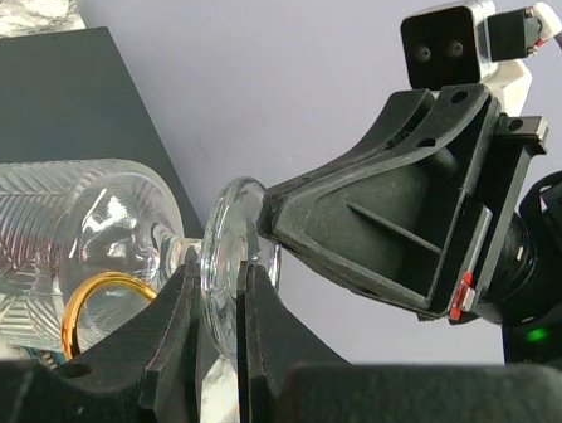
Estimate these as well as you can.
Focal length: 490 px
From the camera's point of view, which is nearer: the surface at 297,88 or the surface at 444,164?
the surface at 444,164
what is distance between the surface at 68,200 and the surface at 211,150
Use cm. A rough figure will do. Say it as you would aloud.
fifty-three centimetres
The surface at 265,11 closer than the surface at 68,200? (yes/no)
no
Do you think the surface at 211,150 or the surface at 527,10 is closer to the camera?
the surface at 527,10
Is the surface at 257,137 nearer than 150 centimetres to the camera or not? (yes/no)
yes
Distance of the surface at 444,164 relative to the surface at 297,88 (cm)? A rough figure will do. Say it as you would aloud.
forty-two centimetres
